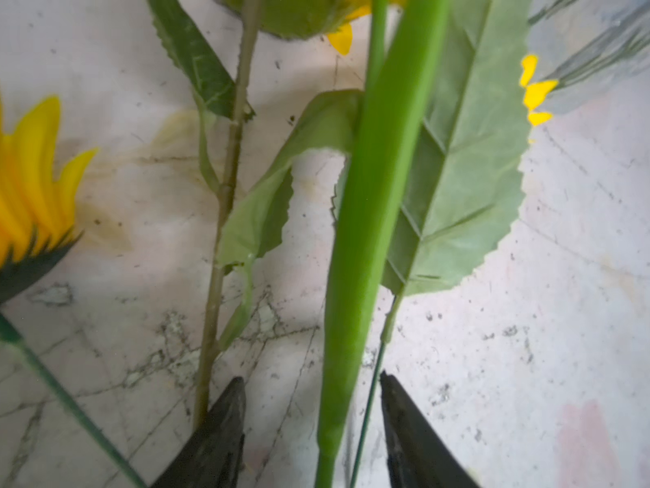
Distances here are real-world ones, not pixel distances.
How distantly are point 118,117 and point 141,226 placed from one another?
0.038m

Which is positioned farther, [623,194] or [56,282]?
[623,194]

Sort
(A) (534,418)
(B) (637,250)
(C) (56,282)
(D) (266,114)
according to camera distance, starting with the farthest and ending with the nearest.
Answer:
(B) (637,250)
(A) (534,418)
(D) (266,114)
(C) (56,282)

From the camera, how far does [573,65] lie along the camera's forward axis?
6.34 inches

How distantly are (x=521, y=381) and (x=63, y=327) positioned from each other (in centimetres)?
20.1

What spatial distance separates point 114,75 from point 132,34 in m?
0.018

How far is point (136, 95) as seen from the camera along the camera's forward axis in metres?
0.098

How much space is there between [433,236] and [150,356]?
105 millimetres

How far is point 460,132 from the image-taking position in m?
0.088

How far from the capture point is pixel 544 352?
16.0cm

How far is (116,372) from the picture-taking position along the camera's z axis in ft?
0.281

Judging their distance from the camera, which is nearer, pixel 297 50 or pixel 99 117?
pixel 99 117

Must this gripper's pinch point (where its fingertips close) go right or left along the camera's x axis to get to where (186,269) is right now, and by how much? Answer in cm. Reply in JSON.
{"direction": "left", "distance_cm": 4.6}

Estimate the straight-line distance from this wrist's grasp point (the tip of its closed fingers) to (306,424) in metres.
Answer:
0.019

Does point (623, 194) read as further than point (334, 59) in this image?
Yes

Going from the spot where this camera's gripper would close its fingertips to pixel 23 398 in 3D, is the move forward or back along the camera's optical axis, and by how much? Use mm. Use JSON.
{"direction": "back", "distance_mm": 20}

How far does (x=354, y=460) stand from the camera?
0.363 ft

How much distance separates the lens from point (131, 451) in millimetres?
84

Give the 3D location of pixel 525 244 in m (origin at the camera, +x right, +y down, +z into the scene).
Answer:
(0.118, 0.000, 0.167)

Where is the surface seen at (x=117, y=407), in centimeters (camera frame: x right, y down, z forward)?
(-6.5, 4.8, 8.4)

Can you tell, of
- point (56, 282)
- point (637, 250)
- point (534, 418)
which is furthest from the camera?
point (637, 250)

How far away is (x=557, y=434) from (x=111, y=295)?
8.68 inches

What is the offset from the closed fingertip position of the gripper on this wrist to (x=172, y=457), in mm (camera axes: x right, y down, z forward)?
(-46, 17, -8)

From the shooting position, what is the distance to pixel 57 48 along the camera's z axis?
0.090 meters

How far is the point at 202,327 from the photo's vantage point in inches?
3.80

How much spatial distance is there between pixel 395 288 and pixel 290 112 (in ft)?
0.278

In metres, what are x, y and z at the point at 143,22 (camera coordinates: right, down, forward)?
(-0.071, -0.082, 0.102)
